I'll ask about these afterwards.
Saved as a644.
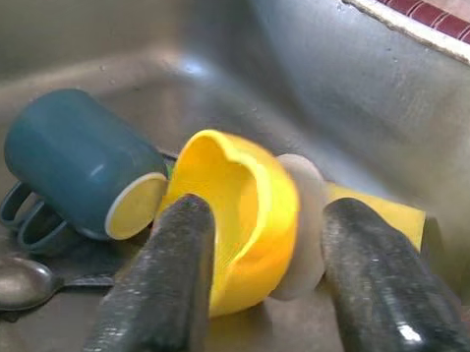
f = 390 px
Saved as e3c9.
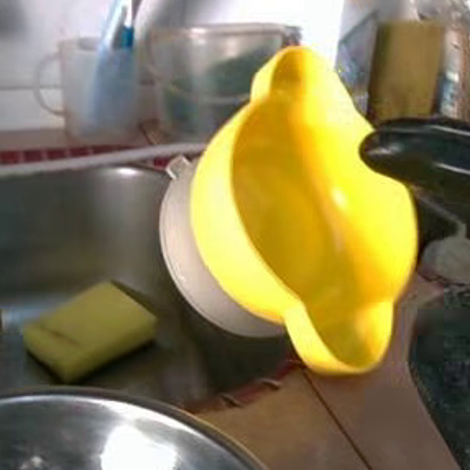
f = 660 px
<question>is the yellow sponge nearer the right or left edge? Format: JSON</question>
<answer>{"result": "left"}</answer>
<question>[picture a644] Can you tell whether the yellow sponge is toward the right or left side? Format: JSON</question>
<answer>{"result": "right"}</answer>
